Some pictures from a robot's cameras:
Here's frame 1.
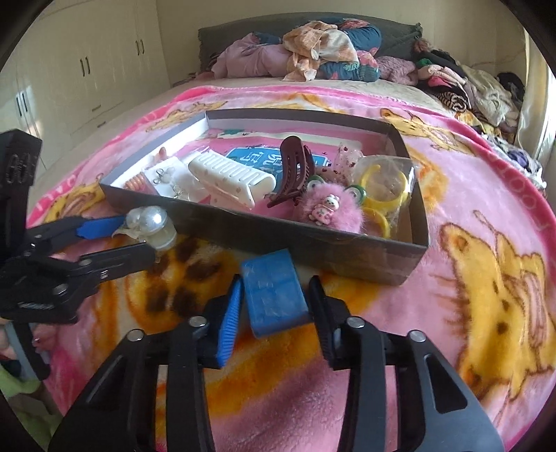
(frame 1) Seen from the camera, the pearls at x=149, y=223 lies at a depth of 13.2 centimeters.
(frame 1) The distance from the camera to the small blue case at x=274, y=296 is 10.5 centimeters.
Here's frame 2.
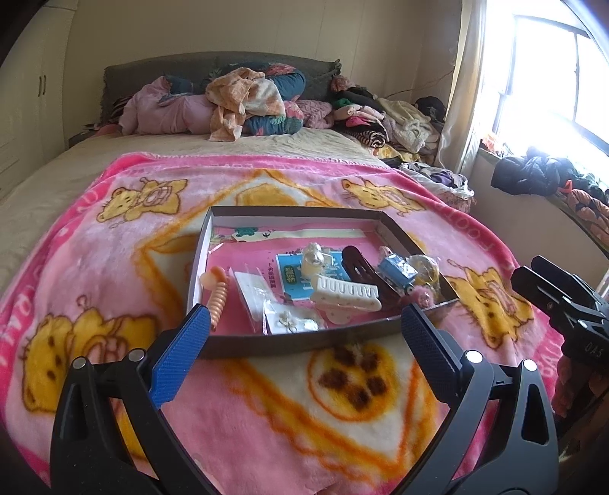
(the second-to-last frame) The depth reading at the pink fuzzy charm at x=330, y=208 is 10.8 centimeters.
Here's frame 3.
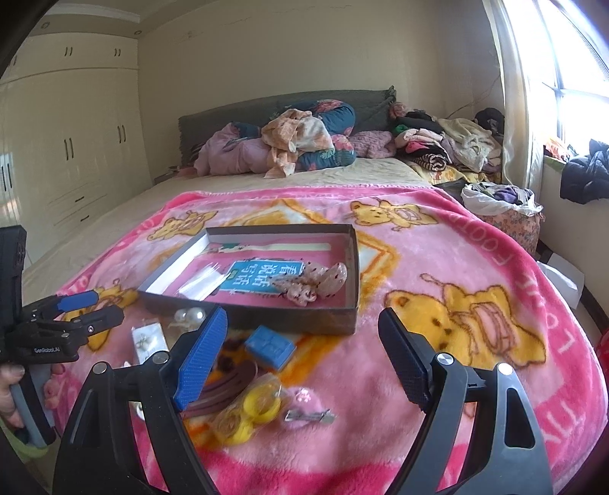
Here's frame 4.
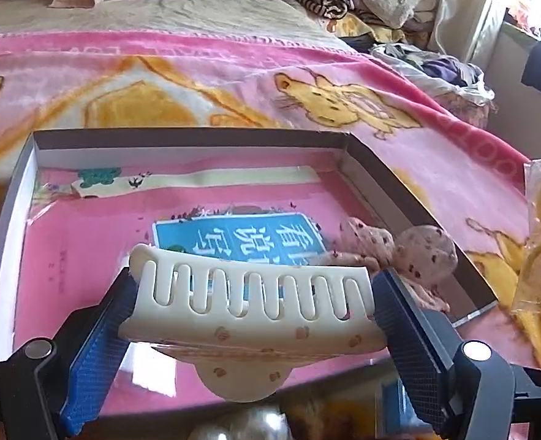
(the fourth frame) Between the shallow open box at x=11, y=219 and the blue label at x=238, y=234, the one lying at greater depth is the blue label.
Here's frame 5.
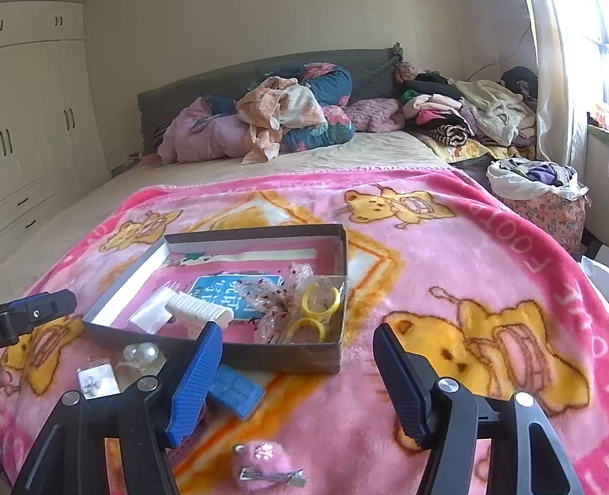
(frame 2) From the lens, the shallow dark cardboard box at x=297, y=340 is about 18.7 centimeters away.
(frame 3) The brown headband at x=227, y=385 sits 19.2 centimeters from the camera.
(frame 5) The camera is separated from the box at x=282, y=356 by 21.9 centimeters.
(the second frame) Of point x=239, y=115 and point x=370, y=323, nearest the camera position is point x=370, y=323.
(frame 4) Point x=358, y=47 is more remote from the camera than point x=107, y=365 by 142.9 centimeters.
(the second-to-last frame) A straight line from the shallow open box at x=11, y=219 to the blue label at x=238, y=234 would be 15.8 centimeters long.
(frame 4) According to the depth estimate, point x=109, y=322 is 8.6 centimeters from the camera.
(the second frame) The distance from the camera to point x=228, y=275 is 27.0 centimeters.
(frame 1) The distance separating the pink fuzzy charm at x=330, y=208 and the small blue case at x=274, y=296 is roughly 5.4 centimeters.
